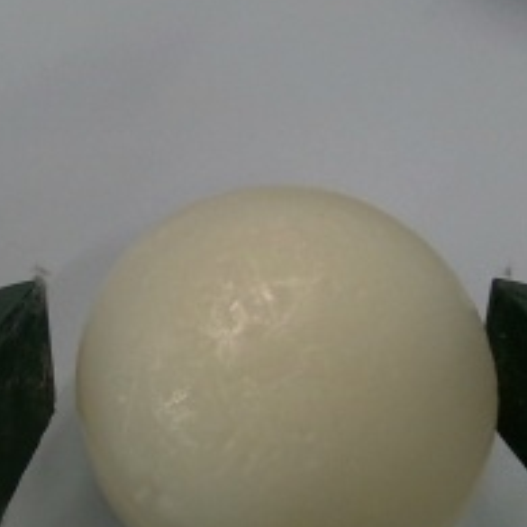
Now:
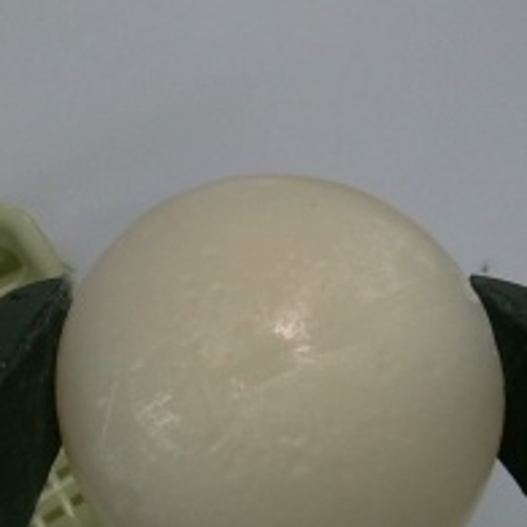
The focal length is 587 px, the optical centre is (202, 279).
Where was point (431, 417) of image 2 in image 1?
moved
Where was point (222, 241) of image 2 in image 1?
moved
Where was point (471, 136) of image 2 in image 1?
out of view
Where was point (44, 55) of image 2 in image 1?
out of view
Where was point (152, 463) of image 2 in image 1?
moved
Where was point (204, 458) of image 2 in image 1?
moved
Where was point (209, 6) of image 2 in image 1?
out of view
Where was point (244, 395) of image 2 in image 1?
moved
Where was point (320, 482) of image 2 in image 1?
moved
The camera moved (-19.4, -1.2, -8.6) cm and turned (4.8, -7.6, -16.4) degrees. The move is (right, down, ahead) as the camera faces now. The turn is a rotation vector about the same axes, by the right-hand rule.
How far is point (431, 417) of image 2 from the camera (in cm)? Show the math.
Match in image 1: it moved, so can't triangulate
Estimated depth: about 7.3 cm
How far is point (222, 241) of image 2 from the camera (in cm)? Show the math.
Match in image 1: it moved, so can't triangulate
Estimated depth: about 8.1 cm
